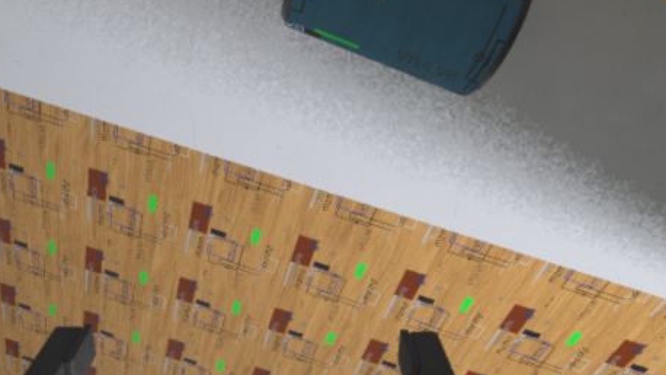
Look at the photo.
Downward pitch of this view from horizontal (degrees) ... 55
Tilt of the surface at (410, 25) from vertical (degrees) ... 87
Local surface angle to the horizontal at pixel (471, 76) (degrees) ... 25
